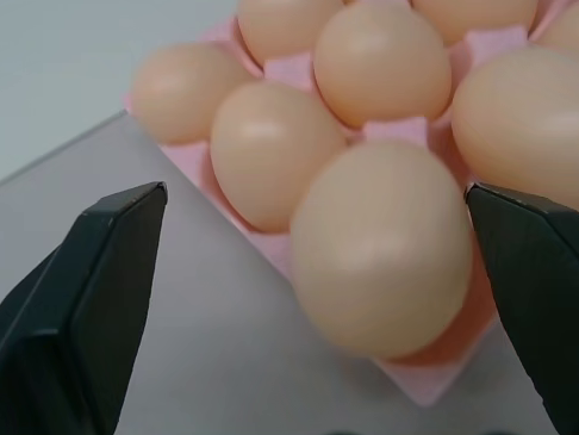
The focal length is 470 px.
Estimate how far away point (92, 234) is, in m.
0.07
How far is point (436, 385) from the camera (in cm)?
10.4
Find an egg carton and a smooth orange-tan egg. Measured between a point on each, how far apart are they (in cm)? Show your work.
Egg carton: at (427, 373), depth ≈ 10.5 cm
Smooth orange-tan egg: at (381, 60), depth ≈ 13.4 cm
Offset in the image plane ≈ 7.8 cm
Depth offset = 13.4 - 10.5 = 2.9 cm
Distance = √(offset in the image plane² + depth offset²) = √(7.8² + 2.9²) = 8.3 cm
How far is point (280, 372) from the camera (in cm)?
12.8
